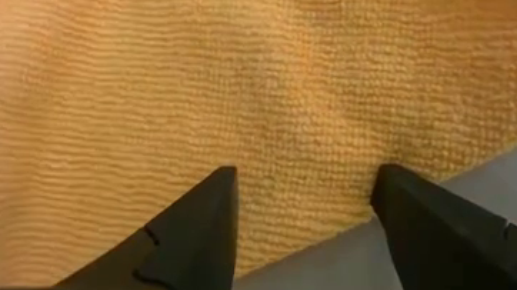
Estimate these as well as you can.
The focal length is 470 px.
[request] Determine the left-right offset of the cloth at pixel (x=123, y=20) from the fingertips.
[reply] My estimate is 5.2 cm left.
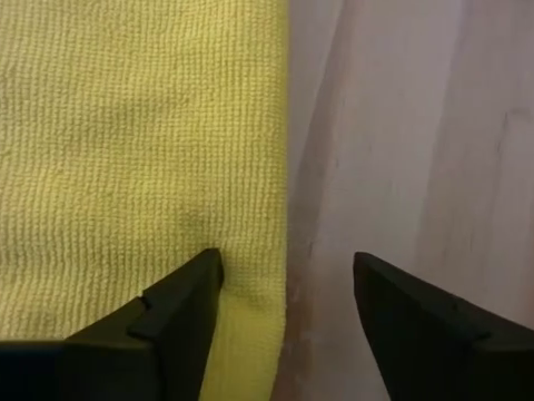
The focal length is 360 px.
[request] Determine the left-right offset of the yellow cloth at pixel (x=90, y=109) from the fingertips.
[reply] My estimate is 6.0 cm left.
